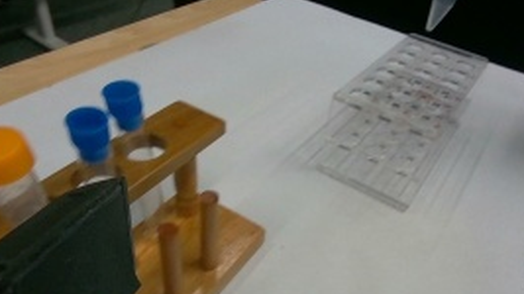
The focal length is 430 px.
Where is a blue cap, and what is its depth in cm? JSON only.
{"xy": [120, 93], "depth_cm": 18.7}
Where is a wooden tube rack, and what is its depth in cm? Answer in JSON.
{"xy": [181, 128], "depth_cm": 23.2}
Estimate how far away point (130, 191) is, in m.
0.19
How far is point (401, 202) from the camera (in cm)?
33.1
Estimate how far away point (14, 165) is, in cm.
14.5
